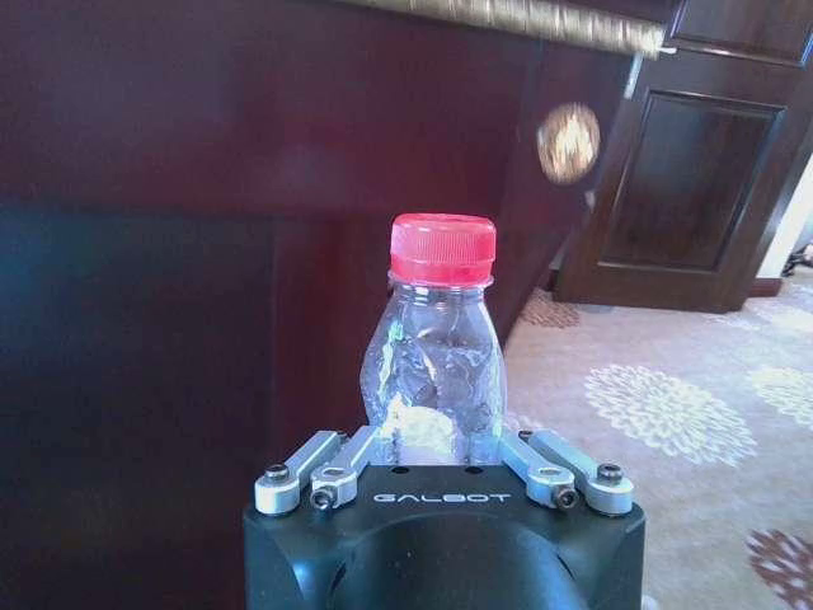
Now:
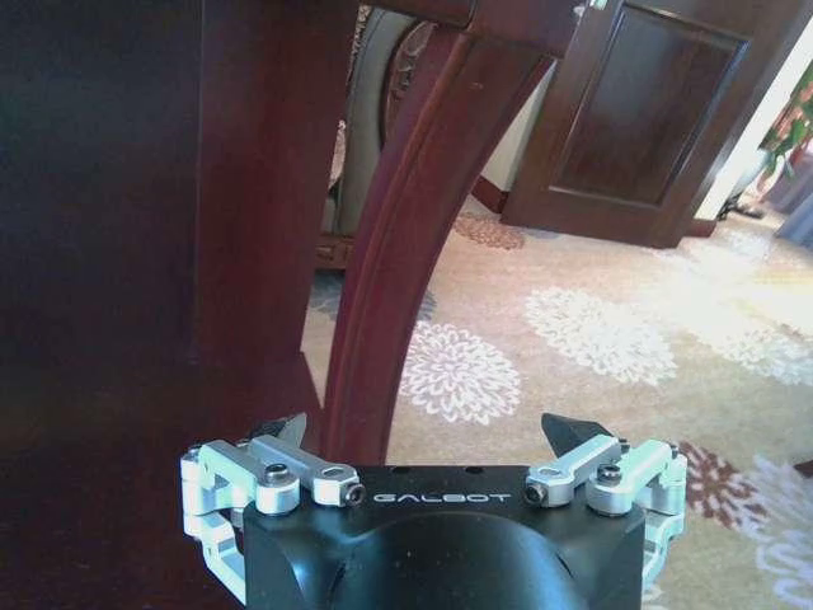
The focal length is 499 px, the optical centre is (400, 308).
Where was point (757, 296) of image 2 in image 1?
out of view
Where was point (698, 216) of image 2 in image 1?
[760, 276]
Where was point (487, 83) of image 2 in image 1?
[518, 257]
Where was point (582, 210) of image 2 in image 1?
[634, 282]
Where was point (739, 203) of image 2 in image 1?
[806, 256]
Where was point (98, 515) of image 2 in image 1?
out of view
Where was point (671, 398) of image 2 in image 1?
[753, 479]
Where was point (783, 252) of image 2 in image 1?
out of view
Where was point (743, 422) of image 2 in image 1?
out of view
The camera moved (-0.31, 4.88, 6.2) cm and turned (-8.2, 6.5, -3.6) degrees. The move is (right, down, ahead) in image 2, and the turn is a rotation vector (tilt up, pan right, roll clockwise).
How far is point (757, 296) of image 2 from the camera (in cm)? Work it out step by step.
Match in image 1: out of view, so can't triangulate
Depth by eye ≈ 193.2 cm
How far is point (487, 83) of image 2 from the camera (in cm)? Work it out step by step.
Match in image 1: (518, 257)
Lens distortion: small
Without the rotation = (518, 257) rotated by (8.2, -6.5, 3.6) degrees = (467, 191)
Parallax in y = 191 − 83 = 108 px
Pixels from centre = 191 − 308 = -117 px
Depth = (focal length × move down − pixels from centre × move ahead) ÷ parallax = (499 × 4.88 − (-117) × 6.2) ÷ 108 = (2435.12 − (-725.4)) ÷ 108 = 3160.52 ÷ 108 = 29.3 cm
